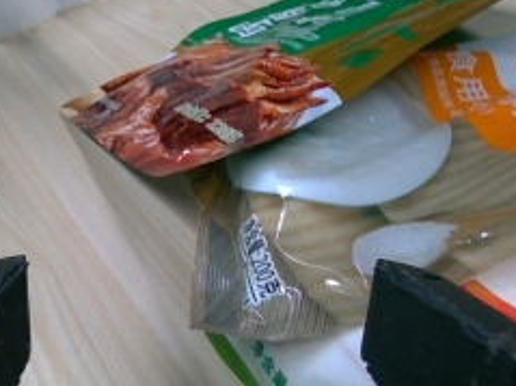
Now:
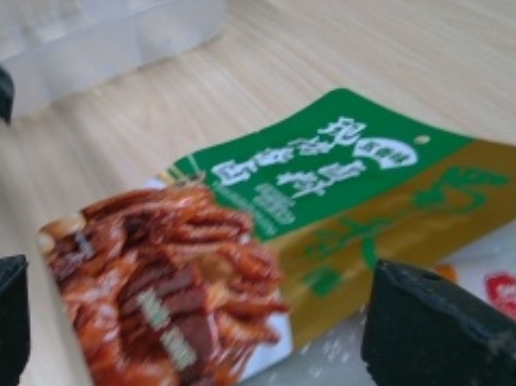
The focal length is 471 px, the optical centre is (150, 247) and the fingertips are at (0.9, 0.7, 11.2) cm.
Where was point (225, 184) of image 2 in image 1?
[243, 36]
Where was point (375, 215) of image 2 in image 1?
[403, 17]
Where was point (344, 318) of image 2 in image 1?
[388, 71]
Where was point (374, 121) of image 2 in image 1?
out of view
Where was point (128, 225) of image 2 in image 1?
[152, 77]
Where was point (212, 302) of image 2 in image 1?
[252, 95]
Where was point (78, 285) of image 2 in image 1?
[110, 128]
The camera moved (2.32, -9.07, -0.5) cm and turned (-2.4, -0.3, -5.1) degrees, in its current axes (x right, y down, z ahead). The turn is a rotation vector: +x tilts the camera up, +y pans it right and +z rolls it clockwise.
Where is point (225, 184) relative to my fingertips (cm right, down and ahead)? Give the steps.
In image 1: (243, 36)
Lens distortion: small
Corrected for the turn = (243, 36) rotated by (2.4, 0.3, 5.1) degrees = (267, 21)
Disparity in y = 21 - 184 = -163 px
Pixels from centre = 21 - 247 = -226 px
Depth = (focal length * move down - pixels from centre * move ahead) / disparity = (471 * (-9.07) - (-226) * (-0.5)) / (-163) = (-4271.97 - 113) / (-163) = -4384.97 / (-163) = 26.9 cm
Right of the camera = (x - centre x) * depth / focal length = (225 - 150) * 26.9 / 471 = 4.3 cm
Down from the camera = (y - centre y) * depth / focal length = (184 - 247) * 26.9 / 471 = -3.6 cm
Offset = (right, down, depth) - fingertips = (4.3, -3.6, 26.9) - (0.9, 0.7, 11.2) = (3.4, -4.3, 15.7) cm
Between the fingers? no
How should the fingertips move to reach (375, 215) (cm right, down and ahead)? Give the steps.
In image 1: (403, 17)
Lens distortion: small
Corrected for the turn = (403, 17) rotated by (2.4, 0.3, 5.1) degrees = (432, 16)
Disparity in y = 16 - 215 = -199 px
Pixels from centre = 16 - 247 = -231 px
Depth = (focal length * move down - pixels from centre * move ahead) / disparity = (471 * (-9.07) - (-231) * (-0.5)) / (-199) = (-4271.97 - 115.5) / (-199) = -4387.47 / (-199) = 22.0 cm
Right of the camera = (x - centre x) * depth / focal length = (375 - 150) * 22.0 / 471 = 10.5 cm
Down from the camera = (y - centre y) * depth / focal length = (215 - 247) * 22.0 / 471 = -1.5 cm
Offset = (right, down, depth) - fingertips = (10.5, -1.5, 22.0) - (0.9, 0.7, 11.2) = (9.6, -2.2, 10.8) cm
Between the fingers? no
